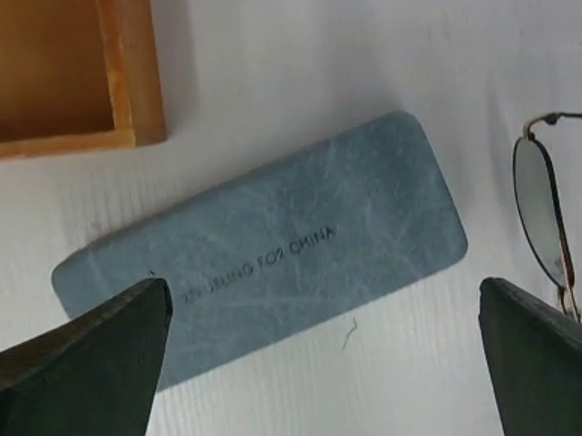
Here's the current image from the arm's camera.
### does the sunglasses at 545,214 fall within 14 in of gripper tips
yep

